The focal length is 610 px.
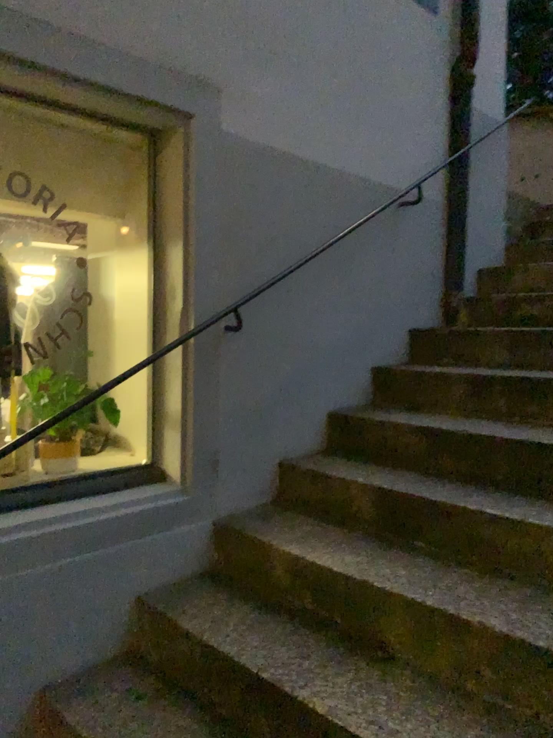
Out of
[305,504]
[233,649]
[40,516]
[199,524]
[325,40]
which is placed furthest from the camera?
[325,40]

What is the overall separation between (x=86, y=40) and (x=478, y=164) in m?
2.36

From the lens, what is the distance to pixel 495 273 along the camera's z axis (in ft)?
11.2

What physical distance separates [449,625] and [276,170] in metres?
1.67

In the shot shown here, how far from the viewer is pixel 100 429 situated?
2.32 m

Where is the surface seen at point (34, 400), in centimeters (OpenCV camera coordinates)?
(-84, 14, 214)

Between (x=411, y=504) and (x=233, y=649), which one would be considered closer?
(x=233, y=649)

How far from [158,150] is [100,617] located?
1.57 meters

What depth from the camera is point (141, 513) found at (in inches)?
78.1

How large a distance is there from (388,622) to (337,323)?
1.32 meters

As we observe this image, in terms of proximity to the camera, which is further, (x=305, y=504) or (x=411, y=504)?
(x=305, y=504)

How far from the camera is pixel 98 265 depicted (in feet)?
8.98

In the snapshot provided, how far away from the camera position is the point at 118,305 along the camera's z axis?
259cm

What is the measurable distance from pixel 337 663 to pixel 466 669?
32 cm

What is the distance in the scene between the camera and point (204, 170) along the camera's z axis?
2.10 metres

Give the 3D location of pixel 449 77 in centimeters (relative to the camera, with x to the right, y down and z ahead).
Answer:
(91, -148, 320)

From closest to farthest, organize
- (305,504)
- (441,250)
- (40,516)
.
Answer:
(40,516), (305,504), (441,250)

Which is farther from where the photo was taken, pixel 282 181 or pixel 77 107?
pixel 282 181

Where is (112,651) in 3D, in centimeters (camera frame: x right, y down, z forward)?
(-51, 91, 191)

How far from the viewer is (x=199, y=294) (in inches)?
83.1

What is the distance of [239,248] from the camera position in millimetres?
2227

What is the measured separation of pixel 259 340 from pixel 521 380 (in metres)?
1.06

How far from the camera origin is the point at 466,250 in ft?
11.1
